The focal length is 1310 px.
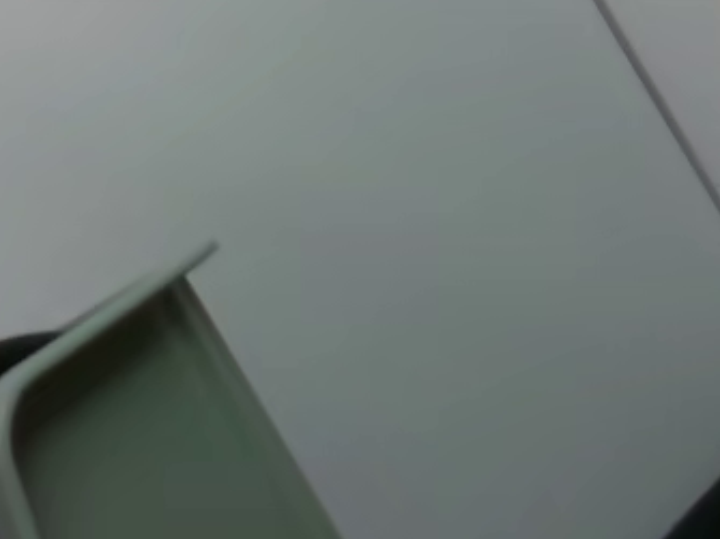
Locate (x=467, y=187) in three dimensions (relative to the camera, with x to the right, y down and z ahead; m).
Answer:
(0.038, -0.029, 0.471)

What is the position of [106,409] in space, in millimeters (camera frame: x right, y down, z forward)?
(-37, 20, 188)

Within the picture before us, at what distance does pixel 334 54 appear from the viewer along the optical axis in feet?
1.50

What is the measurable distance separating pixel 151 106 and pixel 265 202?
0.162ft

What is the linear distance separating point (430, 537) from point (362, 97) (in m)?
0.15

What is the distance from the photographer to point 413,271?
457mm

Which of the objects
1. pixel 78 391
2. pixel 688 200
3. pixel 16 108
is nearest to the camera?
pixel 78 391

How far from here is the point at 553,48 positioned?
0.49 meters

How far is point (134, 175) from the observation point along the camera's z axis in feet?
1.38

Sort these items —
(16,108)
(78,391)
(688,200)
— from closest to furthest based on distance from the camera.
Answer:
(78,391) < (16,108) < (688,200)

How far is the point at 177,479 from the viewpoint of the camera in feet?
0.64

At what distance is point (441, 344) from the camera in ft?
1.50

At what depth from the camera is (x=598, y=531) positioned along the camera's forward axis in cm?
46.7

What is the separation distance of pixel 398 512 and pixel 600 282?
11.8 cm

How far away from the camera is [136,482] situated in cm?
18.8

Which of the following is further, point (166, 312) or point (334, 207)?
point (334, 207)

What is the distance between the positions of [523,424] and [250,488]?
0.27 metres

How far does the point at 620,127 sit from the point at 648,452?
0.12 metres

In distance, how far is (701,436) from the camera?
1.613 feet

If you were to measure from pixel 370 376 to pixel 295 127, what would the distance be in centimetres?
8.9

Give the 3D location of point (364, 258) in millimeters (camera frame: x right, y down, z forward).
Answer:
(1, -4, 450)

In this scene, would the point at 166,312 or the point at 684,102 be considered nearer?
the point at 166,312
